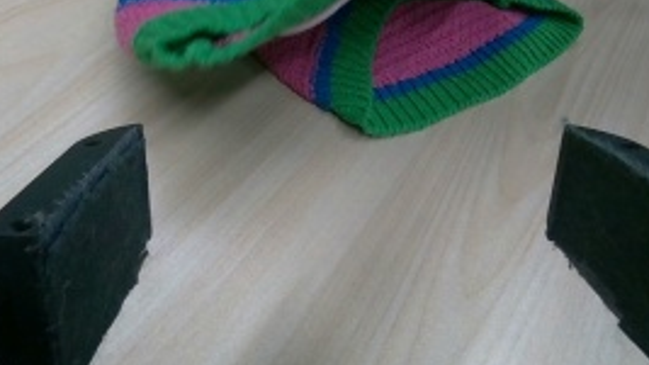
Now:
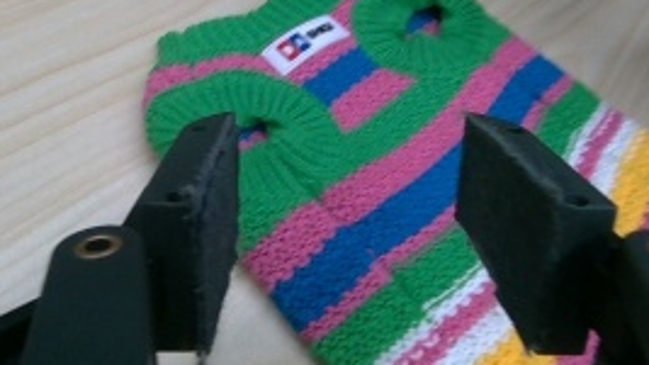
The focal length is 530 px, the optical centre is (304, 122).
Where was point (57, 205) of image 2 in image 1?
out of view
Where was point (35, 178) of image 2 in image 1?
out of view
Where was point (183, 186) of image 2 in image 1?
on the gripper
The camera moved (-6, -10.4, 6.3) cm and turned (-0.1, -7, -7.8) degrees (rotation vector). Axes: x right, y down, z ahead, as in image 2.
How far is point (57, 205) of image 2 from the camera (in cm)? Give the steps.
Same point in image 1: out of view, so can't triangulate
Estimated depth: about 16.4 cm
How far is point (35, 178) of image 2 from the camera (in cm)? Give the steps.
Same point in image 1: out of view, so can't triangulate
Estimated depth: about 16.9 cm
